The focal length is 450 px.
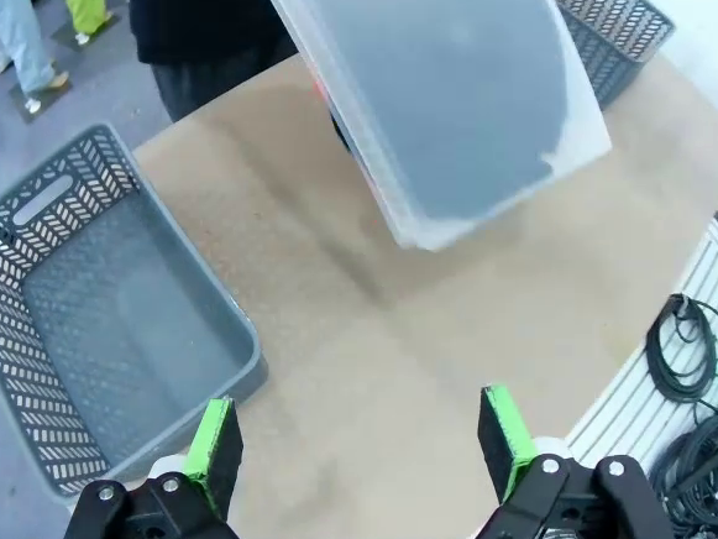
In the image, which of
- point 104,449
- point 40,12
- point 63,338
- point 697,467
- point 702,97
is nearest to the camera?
point 104,449

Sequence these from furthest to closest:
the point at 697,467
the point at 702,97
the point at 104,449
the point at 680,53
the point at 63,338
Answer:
the point at 680,53 > the point at 702,97 > the point at 697,467 > the point at 63,338 > the point at 104,449

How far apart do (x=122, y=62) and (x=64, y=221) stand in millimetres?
1752

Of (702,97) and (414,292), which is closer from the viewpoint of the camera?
(414,292)

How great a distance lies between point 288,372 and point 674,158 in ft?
2.127

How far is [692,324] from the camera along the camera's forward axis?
2.027 ft

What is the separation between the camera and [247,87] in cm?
56.0

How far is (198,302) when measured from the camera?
1.473ft

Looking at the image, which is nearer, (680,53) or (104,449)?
(104,449)

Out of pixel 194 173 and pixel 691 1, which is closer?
pixel 194 173

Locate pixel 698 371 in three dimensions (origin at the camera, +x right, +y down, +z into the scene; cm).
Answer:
(58.1, 17.7, 59.2)

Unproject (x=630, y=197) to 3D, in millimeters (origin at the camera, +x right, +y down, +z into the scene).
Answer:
(377, -98, 534)

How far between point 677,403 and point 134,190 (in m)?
0.861

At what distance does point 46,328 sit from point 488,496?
0.515 m

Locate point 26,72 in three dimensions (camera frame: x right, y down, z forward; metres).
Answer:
(-1.468, -0.863, 1.437)

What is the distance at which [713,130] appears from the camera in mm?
608

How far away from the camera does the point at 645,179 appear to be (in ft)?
1.798

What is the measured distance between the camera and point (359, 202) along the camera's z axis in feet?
1.653

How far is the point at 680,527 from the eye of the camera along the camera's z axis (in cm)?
47.9

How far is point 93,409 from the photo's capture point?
39.7 centimetres

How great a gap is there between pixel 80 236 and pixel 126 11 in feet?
7.108

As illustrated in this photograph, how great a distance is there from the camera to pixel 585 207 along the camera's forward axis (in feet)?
1.714

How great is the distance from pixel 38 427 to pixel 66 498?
3.14 inches
